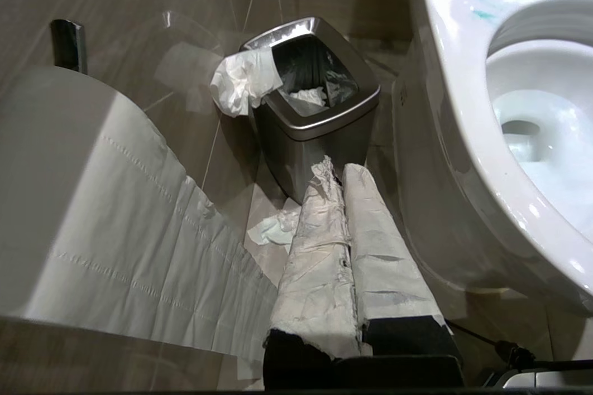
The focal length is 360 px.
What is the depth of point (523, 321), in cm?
68.3
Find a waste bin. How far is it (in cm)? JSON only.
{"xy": [303, 134], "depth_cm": 54.8}
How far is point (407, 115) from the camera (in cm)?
78.9
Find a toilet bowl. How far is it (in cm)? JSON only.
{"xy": [526, 94], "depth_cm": 56.8}
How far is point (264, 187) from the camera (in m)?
0.833
